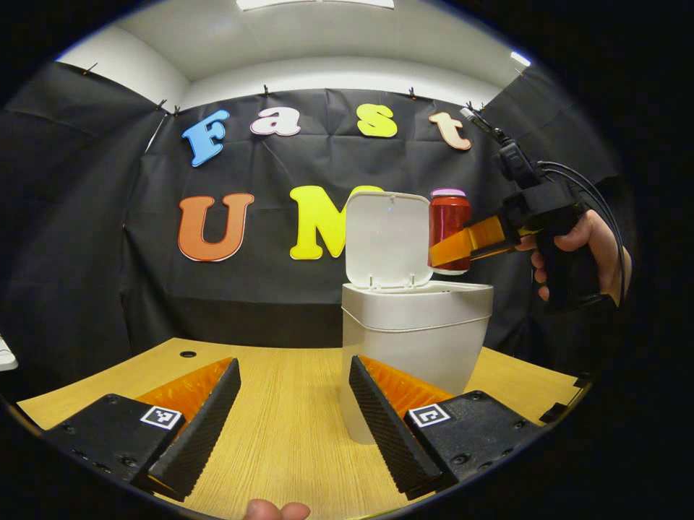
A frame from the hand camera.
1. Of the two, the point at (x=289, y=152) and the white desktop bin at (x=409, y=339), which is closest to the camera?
white desktop bin at (x=409, y=339)
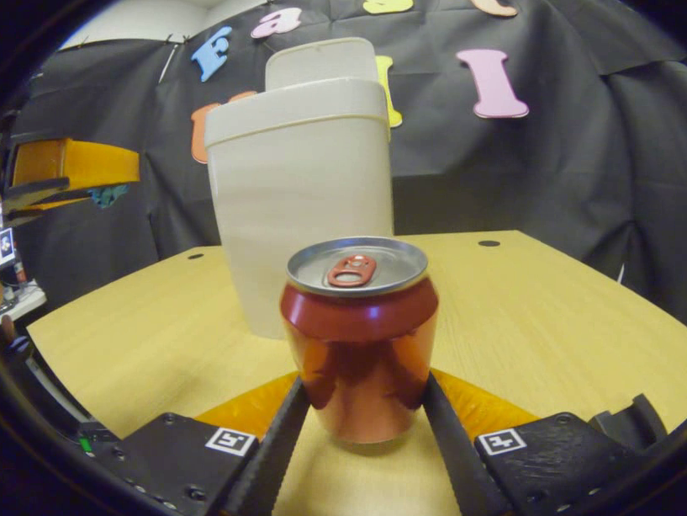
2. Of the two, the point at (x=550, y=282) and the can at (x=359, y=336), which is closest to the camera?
can at (x=359, y=336)
